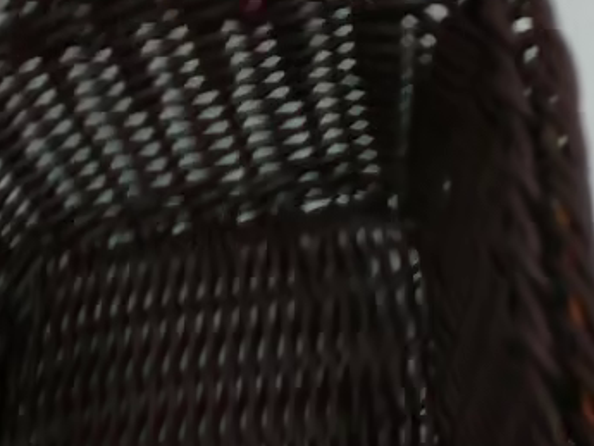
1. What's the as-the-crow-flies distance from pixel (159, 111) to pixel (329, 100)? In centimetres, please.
Around 6.4 cm
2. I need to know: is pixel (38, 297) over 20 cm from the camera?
Yes
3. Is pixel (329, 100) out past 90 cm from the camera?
No
